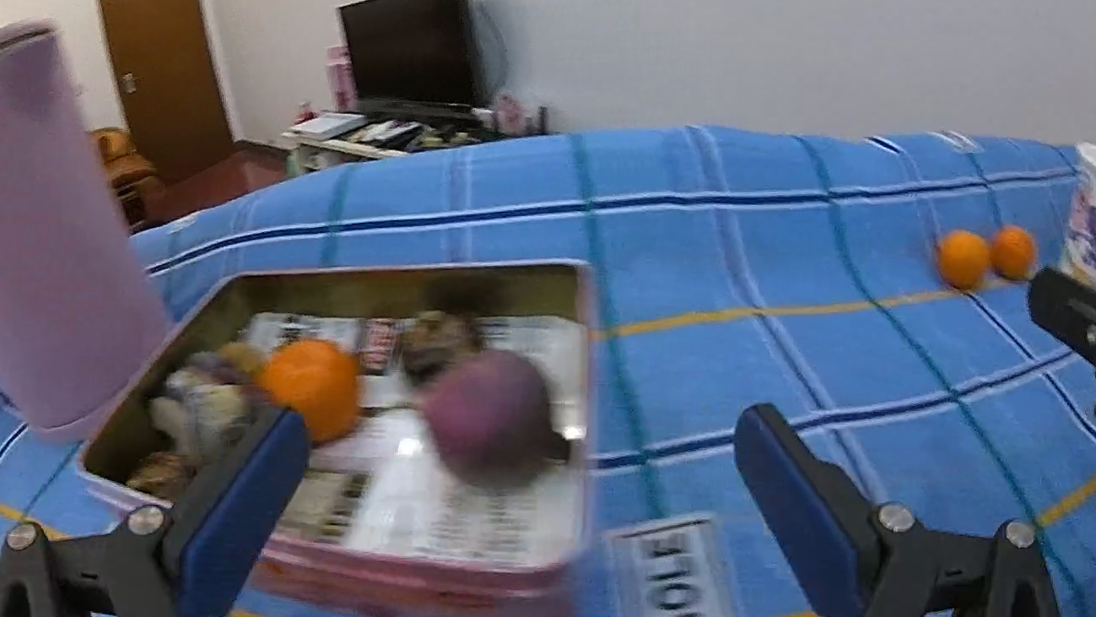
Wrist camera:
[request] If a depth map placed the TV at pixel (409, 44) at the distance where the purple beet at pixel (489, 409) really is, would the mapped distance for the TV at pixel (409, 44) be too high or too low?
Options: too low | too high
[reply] too low
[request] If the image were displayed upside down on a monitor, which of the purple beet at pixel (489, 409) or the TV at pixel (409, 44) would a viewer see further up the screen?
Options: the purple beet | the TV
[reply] the purple beet
